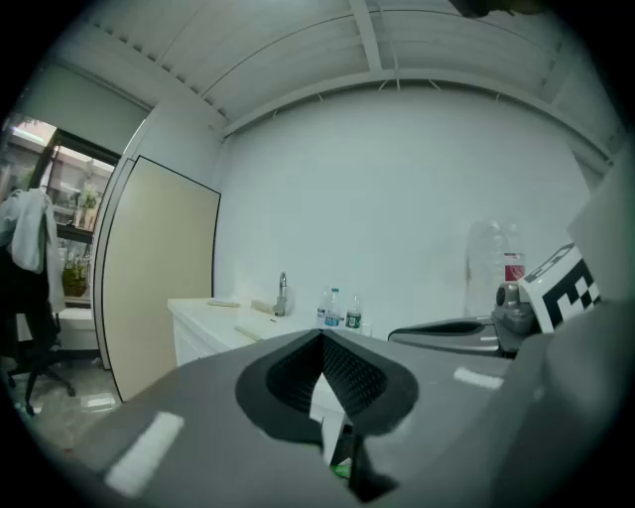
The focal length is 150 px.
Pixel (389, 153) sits 0.772 metres from the camera.
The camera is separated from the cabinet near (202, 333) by 0.454 metres.
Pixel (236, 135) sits 1.497 metres from the camera.
